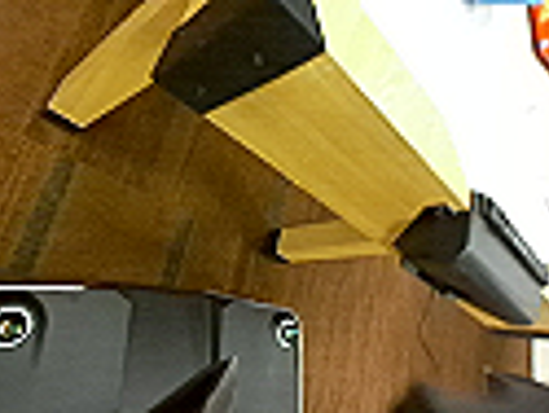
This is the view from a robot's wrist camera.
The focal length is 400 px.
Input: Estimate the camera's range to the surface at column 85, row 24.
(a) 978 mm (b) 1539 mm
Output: a
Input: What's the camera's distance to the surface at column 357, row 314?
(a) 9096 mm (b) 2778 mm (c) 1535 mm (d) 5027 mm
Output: c
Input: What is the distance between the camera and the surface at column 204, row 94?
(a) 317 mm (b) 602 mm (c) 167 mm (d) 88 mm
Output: a
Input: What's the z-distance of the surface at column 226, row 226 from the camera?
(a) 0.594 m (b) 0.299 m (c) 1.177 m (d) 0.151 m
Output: c
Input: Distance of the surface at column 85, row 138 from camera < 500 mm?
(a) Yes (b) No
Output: b
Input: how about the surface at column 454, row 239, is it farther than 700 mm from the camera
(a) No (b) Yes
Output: a
